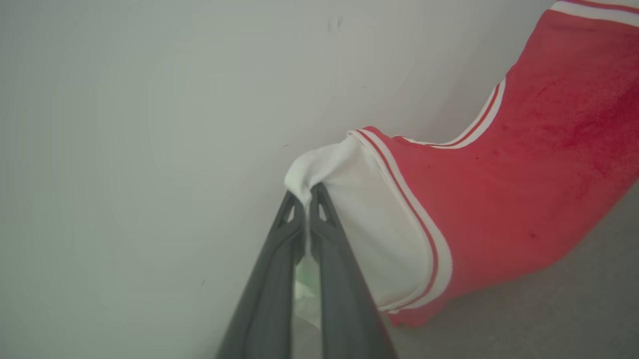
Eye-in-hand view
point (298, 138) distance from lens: 30.3 cm
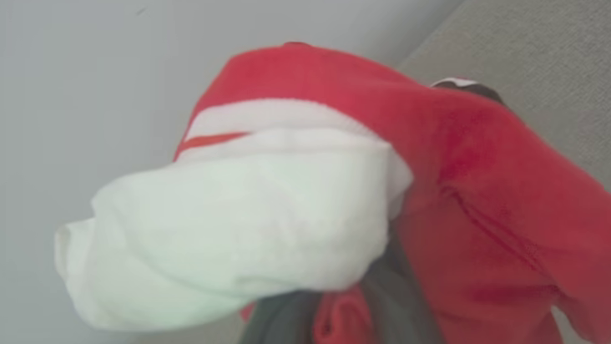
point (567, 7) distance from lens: 34.3 cm
